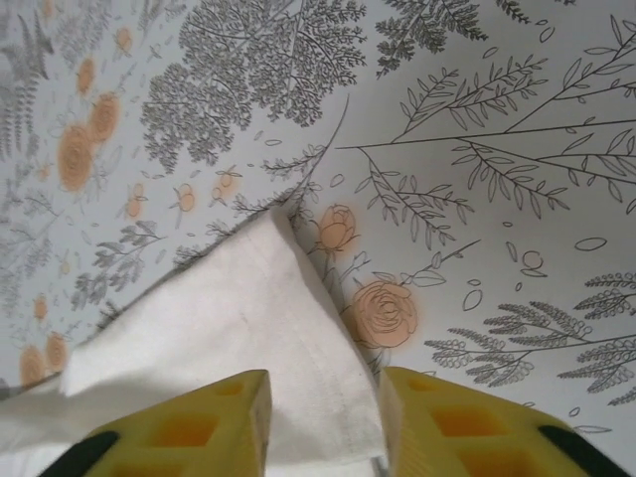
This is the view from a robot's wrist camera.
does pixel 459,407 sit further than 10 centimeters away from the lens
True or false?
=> false
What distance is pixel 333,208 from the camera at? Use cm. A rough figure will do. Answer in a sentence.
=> It's about 16 centimeters away.
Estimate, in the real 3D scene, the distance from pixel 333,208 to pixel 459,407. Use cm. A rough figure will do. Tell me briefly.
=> Straight line: 10 centimeters.
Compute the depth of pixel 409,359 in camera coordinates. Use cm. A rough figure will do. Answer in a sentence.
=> It's about 15 centimeters away.
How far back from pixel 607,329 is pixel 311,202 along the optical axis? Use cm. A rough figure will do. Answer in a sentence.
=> Pixel 311,202 is 5 centimeters farther back.
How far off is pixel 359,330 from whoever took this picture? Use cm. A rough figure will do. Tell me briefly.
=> Estimated at 16 centimeters.
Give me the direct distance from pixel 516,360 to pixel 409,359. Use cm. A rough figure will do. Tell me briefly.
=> Looks like 4 centimeters.
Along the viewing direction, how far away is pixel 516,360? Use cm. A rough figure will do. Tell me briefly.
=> Somewhere near 13 centimeters.
